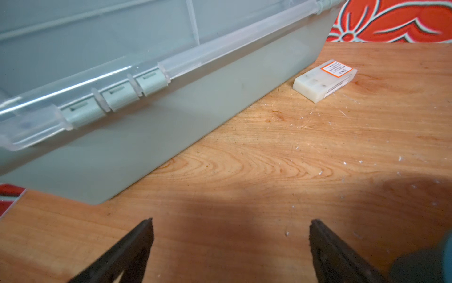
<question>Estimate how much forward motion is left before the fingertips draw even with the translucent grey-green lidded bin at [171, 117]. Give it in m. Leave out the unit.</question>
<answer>0.067</answer>
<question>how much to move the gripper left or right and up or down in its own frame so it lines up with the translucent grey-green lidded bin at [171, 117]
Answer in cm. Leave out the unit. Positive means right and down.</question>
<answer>-4.9, -4.1</answer>
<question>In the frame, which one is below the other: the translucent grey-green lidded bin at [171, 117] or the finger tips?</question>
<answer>the finger tips</answer>
